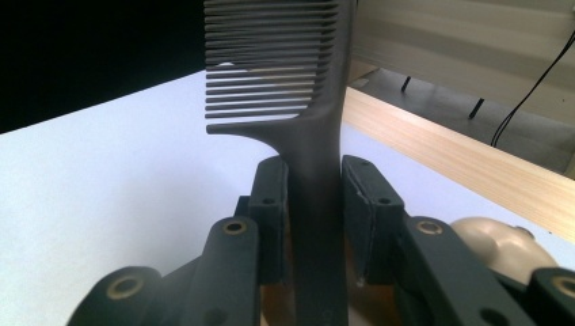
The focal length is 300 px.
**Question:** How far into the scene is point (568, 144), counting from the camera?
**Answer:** Its depth is about 130.7 cm.

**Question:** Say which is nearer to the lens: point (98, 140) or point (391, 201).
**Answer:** The nearer one is point (391, 201).

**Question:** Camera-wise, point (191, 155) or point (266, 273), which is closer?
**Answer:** Point (266, 273) is closest.

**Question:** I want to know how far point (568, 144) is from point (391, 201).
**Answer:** About 174.5 cm, straight-line.

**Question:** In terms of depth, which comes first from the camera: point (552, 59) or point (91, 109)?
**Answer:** Point (91, 109).

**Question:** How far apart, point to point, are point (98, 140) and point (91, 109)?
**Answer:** Straight line: 7.7 cm.

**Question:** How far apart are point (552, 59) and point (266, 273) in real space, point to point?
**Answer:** ~133.6 cm

